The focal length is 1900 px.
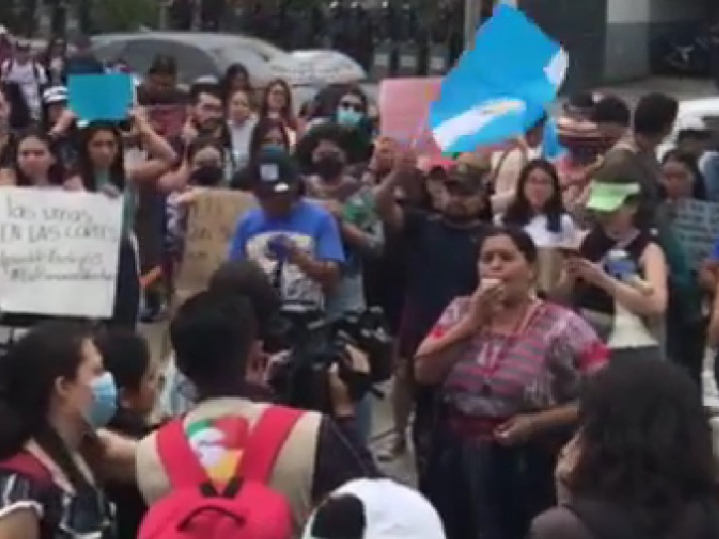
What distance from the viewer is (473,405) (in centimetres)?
573

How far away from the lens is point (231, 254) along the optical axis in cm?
732

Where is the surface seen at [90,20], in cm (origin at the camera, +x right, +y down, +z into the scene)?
(-512, -475, 3631)

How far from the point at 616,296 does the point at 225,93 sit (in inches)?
255

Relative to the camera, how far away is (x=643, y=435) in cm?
358

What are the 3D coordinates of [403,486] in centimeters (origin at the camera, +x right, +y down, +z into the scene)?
(8, 41, 355)

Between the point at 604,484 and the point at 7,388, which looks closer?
the point at 604,484

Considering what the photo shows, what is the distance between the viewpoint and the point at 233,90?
1242cm

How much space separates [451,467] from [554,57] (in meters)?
3.33

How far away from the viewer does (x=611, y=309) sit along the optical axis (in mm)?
6602

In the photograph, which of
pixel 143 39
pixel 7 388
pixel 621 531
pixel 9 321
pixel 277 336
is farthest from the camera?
pixel 143 39

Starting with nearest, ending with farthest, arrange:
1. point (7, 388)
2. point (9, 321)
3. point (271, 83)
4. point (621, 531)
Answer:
point (621, 531) → point (7, 388) → point (9, 321) → point (271, 83)

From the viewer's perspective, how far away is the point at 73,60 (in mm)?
16247

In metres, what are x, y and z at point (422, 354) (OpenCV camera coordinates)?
(0.19, 0.26, 5.76)

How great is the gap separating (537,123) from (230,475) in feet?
16.9

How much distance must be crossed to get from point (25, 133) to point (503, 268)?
10.4ft

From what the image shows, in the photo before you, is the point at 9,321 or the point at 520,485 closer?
the point at 520,485

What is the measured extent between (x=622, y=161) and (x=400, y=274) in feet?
6.23

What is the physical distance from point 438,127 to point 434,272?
3.34 feet

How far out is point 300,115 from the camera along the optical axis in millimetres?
13523

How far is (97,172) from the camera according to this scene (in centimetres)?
796

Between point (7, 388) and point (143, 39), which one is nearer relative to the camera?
point (7, 388)

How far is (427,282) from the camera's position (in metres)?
7.79
